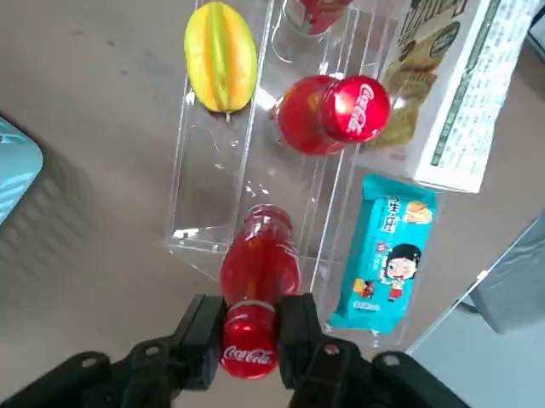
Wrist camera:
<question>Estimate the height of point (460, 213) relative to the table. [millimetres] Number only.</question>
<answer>0</answer>
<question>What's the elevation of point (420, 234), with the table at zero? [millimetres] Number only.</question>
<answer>187</answer>
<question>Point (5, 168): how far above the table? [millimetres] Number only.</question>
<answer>75</answer>
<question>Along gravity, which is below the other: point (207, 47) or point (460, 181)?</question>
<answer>point (207, 47)</answer>
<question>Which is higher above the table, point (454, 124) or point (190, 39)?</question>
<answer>point (454, 124)</answer>
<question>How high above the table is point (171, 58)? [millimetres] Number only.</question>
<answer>0</answer>
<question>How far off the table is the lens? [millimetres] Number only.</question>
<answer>399</answer>
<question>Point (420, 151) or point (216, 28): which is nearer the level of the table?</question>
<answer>point (216, 28)</answer>
